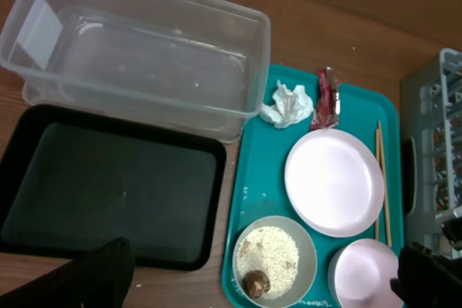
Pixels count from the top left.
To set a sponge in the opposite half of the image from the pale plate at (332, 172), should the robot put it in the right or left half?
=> Left
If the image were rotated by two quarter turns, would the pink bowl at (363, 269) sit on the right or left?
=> Left
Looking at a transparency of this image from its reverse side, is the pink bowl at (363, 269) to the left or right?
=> Left
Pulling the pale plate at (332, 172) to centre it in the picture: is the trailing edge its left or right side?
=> Right
